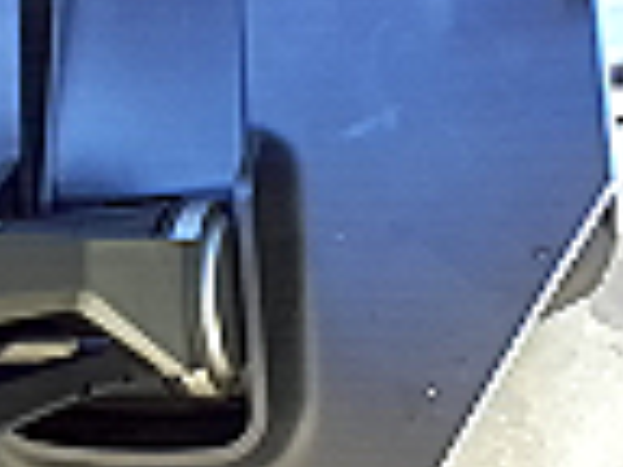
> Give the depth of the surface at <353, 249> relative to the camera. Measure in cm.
38.8 cm
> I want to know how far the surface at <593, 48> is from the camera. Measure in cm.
37.2 cm
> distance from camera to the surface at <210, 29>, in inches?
16.7 in
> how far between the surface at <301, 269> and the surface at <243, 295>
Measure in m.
0.050 m
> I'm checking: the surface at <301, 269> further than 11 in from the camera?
yes
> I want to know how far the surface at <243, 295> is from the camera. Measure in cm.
35.8 cm
